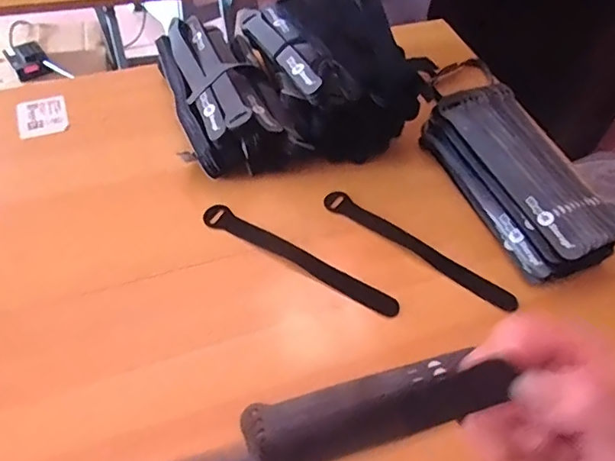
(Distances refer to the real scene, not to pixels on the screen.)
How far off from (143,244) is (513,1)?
4.138 feet

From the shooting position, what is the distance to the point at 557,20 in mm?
1284

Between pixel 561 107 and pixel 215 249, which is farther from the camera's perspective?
pixel 561 107

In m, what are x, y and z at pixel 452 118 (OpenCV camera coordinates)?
(0.143, -0.110, 0.515)

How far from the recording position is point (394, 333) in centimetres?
43.3

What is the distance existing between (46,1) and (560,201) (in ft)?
2.32

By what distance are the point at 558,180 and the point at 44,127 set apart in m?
0.52

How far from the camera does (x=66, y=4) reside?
733 millimetres

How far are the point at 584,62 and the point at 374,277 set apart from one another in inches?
47.46

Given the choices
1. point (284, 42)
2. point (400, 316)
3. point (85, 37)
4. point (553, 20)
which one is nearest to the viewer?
point (400, 316)

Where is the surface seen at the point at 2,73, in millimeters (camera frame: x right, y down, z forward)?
(-628, -323, 1076)

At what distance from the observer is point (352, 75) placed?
475mm

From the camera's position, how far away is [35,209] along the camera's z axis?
48.1 centimetres

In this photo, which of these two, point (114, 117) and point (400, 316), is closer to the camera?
point (400, 316)

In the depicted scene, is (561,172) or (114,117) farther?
(114,117)

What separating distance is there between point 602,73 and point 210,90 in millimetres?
1221

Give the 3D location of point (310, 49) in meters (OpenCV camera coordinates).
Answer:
(0.003, -0.182, 0.524)

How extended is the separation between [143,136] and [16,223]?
6.08 inches

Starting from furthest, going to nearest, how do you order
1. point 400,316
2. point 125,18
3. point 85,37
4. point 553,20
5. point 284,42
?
point 125,18 → point 553,20 → point 85,37 → point 284,42 → point 400,316

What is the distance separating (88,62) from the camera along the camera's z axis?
111.1cm

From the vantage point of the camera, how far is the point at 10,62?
3.478 feet

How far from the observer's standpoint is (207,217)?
492mm

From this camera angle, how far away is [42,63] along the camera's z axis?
3.487ft
